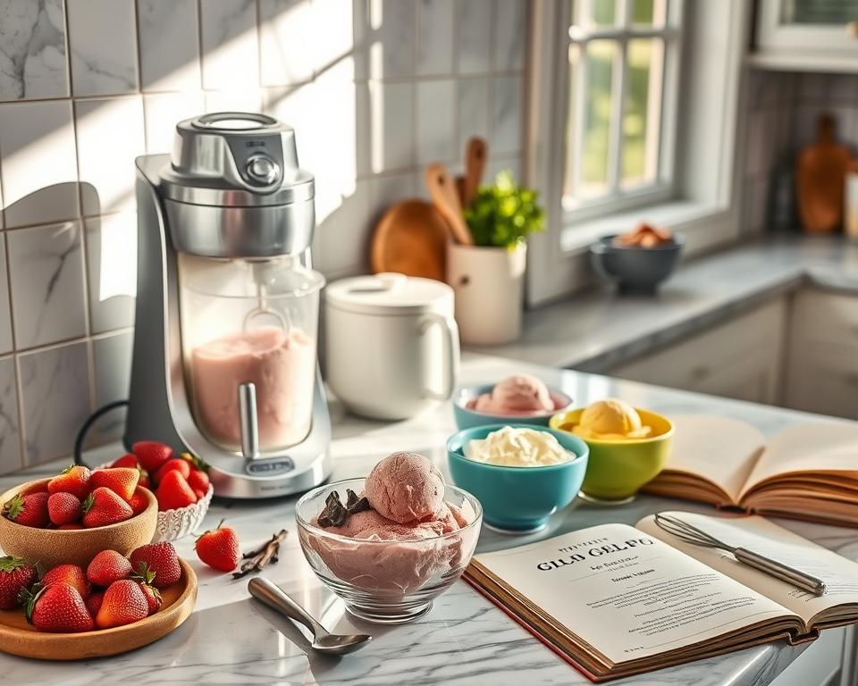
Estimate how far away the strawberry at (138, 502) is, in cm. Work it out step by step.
Endpoints: (139, 486), (139, 514)
Actual span: about 2.6 cm
Apparent span = 514 - 486 = 28 px
Focal length: about 1100 px
Depth = focal length * actual span / apparent span = 1100 * 2.6 / 28 = 102.1 cm
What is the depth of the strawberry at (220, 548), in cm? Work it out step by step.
Endpoints: (221, 524), (221, 572)
Actual span: about 4.9 cm
Apparent span = 572 - 524 = 48 px
Depth = focal length * actual span / apparent span = 1100 * 4.9 / 48 = 112.3 cm
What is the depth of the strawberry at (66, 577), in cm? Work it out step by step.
Endpoints: (42, 578), (89, 592)
Actual span: about 4.3 cm
Apparent span = sqrt((89 - 42)^2 + (592 - 578)^2) = 49 px
Depth = focal length * actual span / apparent span = 1100 * 4.3 / 49 = 96.5 cm
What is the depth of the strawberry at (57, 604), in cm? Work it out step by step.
Endpoints: (28, 617), (92, 617)
Actual span: about 5.3 cm
Apparent span = 92 - 28 = 64 px
Depth = focal length * actual span / apparent span = 1100 * 5.3 / 64 = 91.1 cm
